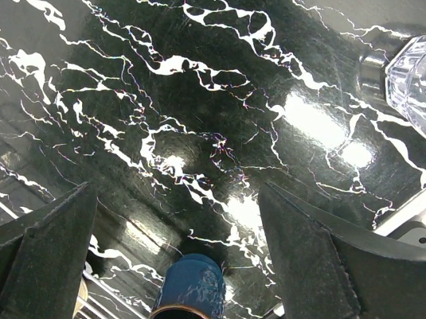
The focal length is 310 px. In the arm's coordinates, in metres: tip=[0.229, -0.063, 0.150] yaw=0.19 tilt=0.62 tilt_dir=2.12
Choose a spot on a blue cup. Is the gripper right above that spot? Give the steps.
Blue cup: at (189, 289)
Going straight down, the gripper lands at: (217, 126)
Error right in the picture: about -0.013 m
Error up in the picture: about -0.134 m
Picture right, in the arm's axes = (cos(yaw), sin(yaw)) = (cos(0.19), sin(0.19)) = (0.982, 0.189)
Picture up, in the arm's axes = (-sin(yaw), cos(yaw)) = (-0.189, 0.982)
Move = error right * picture right + error up * picture up = -0.013 * (0.982, 0.189) + (-0.134) * (-0.189, 0.982) = (0.013, -0.134) m
Goal = tip + move = (0.229, -0.063) + (0.013, -0.134) = (0.242, -0.197) m
Distance to move = sqrt(0.013^2 + (-0.134)^2) = 0.135 m
Lined up (within 0.02 m)? 0.135 >= 0.02, so no
